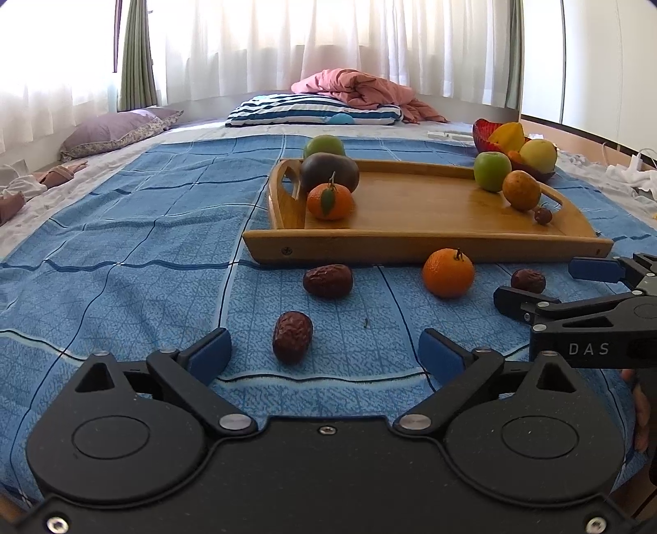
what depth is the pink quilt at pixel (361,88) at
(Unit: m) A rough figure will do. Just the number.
1.06

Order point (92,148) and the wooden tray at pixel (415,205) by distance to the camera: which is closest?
wooden tray at pixel (415,205)

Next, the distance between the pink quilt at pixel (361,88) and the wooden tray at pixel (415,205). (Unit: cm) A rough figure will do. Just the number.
96

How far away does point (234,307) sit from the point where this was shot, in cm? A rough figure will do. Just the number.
18

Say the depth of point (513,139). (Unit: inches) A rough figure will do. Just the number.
21

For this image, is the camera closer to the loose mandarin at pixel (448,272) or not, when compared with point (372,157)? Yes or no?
yes

